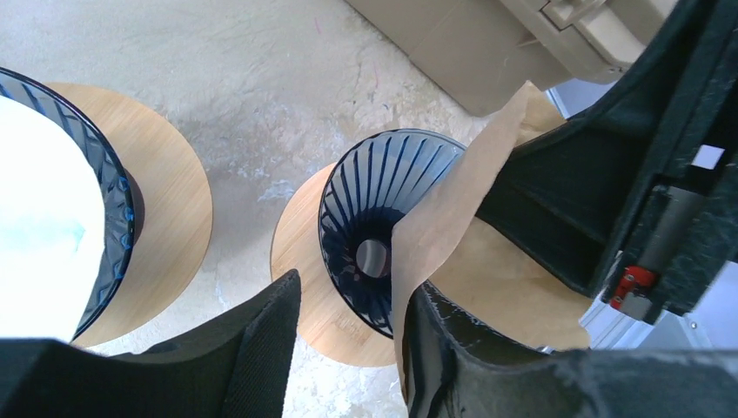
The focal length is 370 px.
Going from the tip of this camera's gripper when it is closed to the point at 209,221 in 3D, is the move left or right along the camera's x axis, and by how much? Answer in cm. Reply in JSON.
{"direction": "left", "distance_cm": 7.4}

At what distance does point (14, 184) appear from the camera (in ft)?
0.28

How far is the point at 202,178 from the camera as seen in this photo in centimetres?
18.4

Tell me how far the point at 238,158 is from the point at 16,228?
9.76 inches

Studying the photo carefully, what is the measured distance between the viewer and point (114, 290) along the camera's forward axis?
117 mm

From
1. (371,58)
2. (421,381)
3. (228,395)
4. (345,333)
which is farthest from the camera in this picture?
(371,58)

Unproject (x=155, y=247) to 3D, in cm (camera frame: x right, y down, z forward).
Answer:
(-10.3, 1.7, 17.4)

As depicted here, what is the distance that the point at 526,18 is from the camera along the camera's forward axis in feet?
0.83

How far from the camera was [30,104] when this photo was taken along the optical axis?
0.12m

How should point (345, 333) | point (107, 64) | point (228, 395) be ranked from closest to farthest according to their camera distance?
point (228, 395), point (345, 333), point (107, 64)

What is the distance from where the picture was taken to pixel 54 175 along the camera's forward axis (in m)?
0.09

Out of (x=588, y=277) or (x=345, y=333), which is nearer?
(x=588, y=277)

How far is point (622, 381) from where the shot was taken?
0.105 ft

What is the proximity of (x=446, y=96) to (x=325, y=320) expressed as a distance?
298mm

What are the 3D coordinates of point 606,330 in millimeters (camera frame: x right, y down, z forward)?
(283, 144, 452)

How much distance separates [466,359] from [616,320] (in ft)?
1.64

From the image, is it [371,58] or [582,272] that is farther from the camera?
[371,58]

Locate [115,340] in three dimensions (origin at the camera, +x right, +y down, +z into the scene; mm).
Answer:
(-199, 98, 283)

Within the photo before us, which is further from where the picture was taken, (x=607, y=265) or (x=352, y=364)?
(x=352, y=364)

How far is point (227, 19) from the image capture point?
1.091 feet

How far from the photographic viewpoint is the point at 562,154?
0.12 m

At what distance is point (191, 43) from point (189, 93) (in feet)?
0.15

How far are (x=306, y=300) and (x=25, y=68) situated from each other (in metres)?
0.28

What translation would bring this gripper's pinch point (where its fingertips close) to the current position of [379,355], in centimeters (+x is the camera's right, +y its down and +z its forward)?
(1.0, 5.6, 6.1)

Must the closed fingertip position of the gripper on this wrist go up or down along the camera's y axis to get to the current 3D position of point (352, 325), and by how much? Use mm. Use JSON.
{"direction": "down", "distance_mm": 38}

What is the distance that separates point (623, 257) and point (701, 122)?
0.141ft

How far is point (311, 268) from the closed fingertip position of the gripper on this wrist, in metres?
0.06
